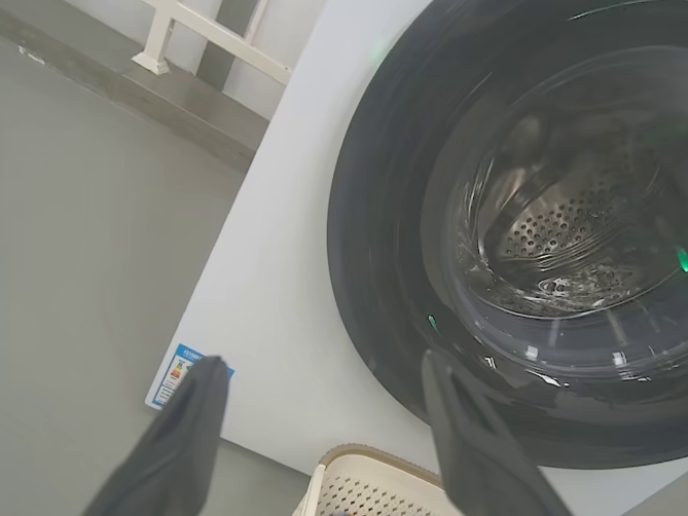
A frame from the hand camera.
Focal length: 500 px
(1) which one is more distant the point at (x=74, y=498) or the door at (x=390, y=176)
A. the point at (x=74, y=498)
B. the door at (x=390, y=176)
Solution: A. the point at (x=74, y=498)
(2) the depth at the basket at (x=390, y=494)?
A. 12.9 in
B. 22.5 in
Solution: B. 22.5 in
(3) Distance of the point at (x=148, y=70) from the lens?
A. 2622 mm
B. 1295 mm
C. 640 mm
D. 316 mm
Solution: B. 1295 mm
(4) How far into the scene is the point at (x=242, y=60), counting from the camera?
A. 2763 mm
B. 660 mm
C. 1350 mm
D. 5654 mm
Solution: C. 1350 mm
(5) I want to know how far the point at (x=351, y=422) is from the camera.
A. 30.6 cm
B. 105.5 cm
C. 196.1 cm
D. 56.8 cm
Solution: D. 56.8 cm
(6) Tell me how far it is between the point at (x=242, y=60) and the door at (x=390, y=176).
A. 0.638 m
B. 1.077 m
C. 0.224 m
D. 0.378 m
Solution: B. 1.077 m
